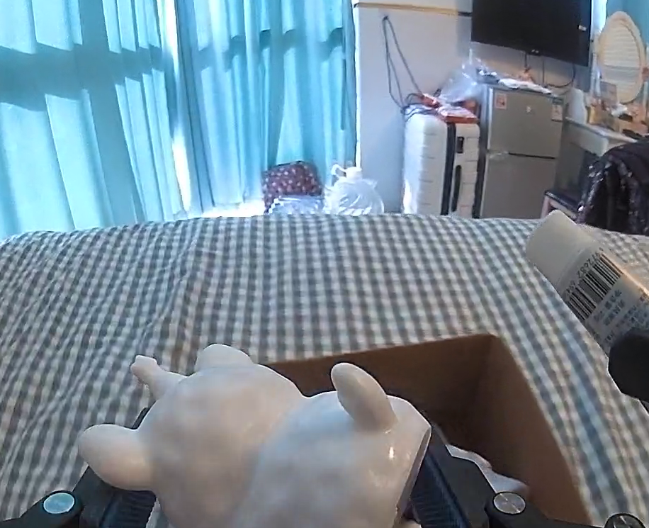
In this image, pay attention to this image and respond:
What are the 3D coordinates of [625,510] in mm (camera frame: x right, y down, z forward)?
(254, 189, 250)

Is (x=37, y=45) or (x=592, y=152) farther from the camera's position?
(x=592, y=152)

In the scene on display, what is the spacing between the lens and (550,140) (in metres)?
1.798

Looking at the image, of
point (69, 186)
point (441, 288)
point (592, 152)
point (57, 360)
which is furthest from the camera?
point (592, 152)

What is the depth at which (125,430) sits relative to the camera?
78 millimetres

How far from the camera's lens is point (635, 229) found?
3.852 feet

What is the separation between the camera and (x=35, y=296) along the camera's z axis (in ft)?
1.624

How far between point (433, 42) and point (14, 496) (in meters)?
2.281

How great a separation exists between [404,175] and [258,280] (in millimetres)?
1730

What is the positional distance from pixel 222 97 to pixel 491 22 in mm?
1429

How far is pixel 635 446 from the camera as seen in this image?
0.306m

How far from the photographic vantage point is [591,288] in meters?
0.105

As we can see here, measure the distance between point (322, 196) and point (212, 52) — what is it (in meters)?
0.943

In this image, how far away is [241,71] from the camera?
207.7 centimetres

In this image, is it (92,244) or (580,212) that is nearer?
(92,244)

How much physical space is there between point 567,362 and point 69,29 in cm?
139.8

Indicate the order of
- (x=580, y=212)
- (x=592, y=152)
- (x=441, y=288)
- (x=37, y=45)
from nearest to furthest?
(x=441, y=288)
(x=37, y=45)
(x=580, y=212)
(x=592, y=152)

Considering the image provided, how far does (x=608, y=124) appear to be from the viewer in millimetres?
1858

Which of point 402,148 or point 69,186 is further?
point 402,148

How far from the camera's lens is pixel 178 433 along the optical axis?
0.074 m

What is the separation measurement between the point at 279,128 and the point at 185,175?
0.565 m

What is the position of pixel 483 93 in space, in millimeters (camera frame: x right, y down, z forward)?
(723, -771, 1771)

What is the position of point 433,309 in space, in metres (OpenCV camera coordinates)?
(0.125, 0.050, 0.487)
